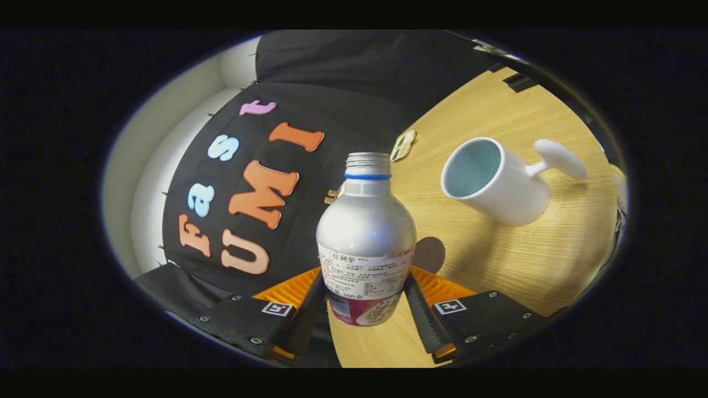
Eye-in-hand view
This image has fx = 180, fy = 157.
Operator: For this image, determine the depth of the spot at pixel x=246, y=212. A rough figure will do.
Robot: 0.65 m.
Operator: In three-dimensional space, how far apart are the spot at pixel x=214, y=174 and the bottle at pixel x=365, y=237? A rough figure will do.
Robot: 0.83 m.
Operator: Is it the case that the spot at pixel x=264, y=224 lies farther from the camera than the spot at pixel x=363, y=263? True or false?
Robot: True.
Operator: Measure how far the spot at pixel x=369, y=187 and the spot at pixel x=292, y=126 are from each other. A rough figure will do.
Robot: 0.73 m.
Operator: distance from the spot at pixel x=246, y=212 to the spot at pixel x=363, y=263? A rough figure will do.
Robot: 0.73 m.
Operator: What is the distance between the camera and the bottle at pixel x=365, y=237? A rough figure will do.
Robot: 0.09 m.
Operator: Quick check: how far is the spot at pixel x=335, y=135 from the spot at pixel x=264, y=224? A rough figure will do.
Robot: 0.51 m.
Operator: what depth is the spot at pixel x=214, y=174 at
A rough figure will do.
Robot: 0.60 m.
